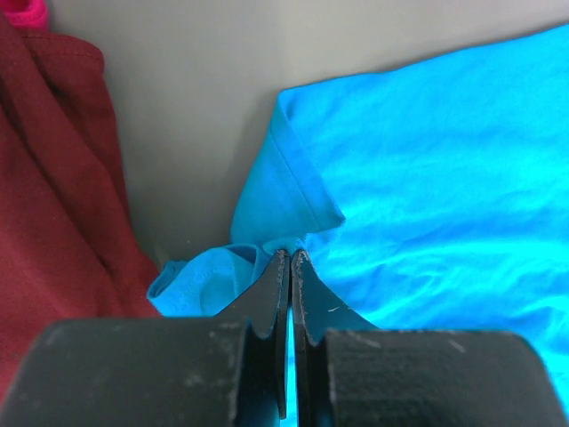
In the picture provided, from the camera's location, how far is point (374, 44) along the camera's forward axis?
184 millimetres

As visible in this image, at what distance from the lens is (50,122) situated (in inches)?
5.64

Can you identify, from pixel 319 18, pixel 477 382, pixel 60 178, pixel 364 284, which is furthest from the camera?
pixel 364 284

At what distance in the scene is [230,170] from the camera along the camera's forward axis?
19.6cm

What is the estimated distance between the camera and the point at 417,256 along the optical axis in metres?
0.218

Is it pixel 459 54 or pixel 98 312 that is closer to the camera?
pixel 98 312

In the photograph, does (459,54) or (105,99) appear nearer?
(105,99)

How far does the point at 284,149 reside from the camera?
184 millimetres

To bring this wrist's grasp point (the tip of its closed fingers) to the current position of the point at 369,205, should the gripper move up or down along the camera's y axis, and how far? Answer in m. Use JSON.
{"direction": "up", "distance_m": 0.024}

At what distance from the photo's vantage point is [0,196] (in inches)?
5.28

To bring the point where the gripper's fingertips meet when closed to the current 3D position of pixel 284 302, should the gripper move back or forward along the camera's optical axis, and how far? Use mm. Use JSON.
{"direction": "back", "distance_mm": 58}

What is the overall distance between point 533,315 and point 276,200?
0.701 ft

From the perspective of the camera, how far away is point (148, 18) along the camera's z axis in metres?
0.166

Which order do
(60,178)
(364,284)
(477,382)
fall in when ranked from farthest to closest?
(364,284)
(60,178)
(477,382)

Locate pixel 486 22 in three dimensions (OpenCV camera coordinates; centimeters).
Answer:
(10.8, -10.5, 18.8)

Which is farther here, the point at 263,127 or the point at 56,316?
the point at 263,127

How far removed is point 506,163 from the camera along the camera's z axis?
0.682 ft

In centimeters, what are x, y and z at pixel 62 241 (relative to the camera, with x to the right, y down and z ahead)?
(-9.8, 1.2, 14.8)

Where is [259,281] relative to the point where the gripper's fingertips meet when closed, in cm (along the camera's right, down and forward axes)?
(-1.0, 0.1, -4.4)

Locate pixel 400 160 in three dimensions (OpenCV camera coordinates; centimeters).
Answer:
(6.3, -3.0, 19.7)

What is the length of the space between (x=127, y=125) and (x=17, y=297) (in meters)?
0.095

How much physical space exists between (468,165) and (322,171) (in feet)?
0.291

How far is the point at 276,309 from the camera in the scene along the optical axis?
0.275 ft

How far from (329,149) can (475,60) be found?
9.5cm

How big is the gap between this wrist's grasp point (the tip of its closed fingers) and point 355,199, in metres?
0.068

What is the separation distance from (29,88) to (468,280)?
0.854ft

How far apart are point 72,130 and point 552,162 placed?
0.869ft
